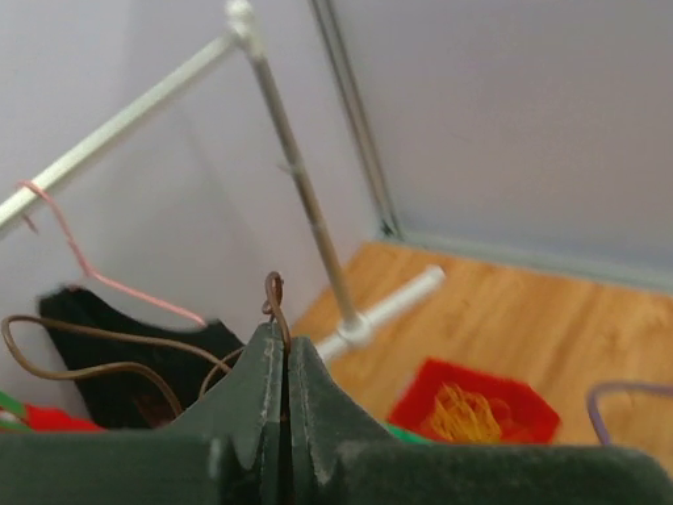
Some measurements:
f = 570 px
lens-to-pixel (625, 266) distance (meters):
0.975
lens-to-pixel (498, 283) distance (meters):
0.981
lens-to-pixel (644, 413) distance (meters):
0.731
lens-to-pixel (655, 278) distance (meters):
0.945
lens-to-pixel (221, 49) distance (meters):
0.613
